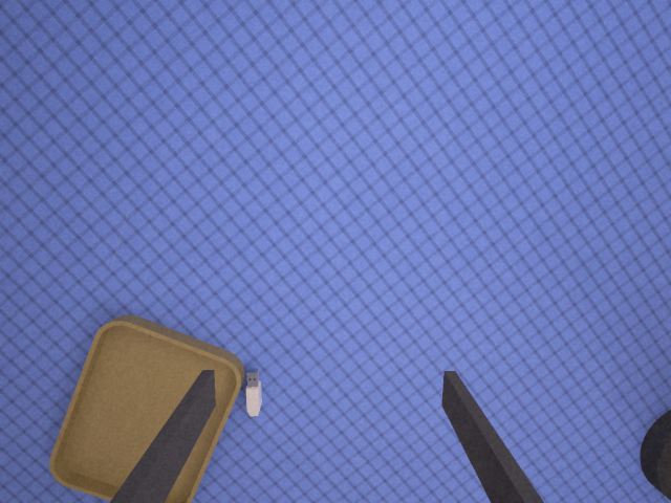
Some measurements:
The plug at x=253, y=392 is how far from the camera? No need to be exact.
About 0.28 meters

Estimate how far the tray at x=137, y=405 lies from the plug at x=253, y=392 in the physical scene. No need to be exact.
About 0.09 meters

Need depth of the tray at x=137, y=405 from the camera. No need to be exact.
About 0.29 meters

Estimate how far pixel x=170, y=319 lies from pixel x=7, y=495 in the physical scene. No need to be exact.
About 0.20 meters

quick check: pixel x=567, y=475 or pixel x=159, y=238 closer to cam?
Pixel x=159, y=238

